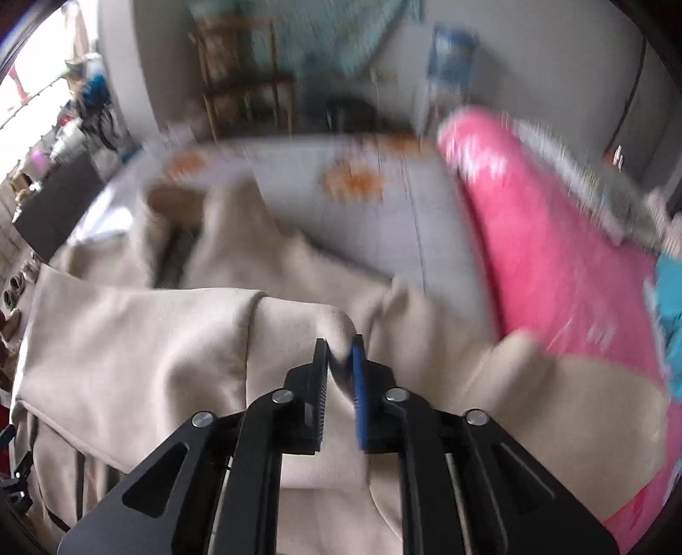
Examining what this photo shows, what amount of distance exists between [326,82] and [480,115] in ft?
4.37

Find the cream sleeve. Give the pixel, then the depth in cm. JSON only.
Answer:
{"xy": [307, 325], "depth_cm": 15.0}

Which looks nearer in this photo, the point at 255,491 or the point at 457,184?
the point at 255,491

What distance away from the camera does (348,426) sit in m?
0.13

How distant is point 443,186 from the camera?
29.6 cm

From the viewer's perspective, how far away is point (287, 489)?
0.11m

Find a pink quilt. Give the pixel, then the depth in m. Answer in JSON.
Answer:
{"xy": [554, 256], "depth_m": 0.210}

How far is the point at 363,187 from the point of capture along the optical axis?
29.5cm

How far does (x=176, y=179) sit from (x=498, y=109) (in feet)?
6.32

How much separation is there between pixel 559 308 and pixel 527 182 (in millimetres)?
187

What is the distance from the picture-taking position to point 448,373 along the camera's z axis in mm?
151

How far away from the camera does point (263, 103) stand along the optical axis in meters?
1.38

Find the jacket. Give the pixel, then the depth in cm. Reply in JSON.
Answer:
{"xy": [128, 363], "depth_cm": 15.2}

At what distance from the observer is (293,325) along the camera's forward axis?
0.15m

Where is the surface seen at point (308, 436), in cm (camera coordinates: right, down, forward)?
(-0.8, 4.3, 6.3)

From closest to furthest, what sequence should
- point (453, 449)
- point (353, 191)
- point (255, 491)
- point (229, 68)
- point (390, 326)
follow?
1. point (255, 491)
2. point (453, 449)
3. point (390, 326)
4. point (353, 191)
5. point (229, 68)

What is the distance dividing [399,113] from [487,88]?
65.8cm

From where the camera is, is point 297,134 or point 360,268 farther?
point 297,134

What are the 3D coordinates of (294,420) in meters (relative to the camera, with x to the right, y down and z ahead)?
(-0.013, 0.041, 0.069)

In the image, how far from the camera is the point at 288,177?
305 millimetres
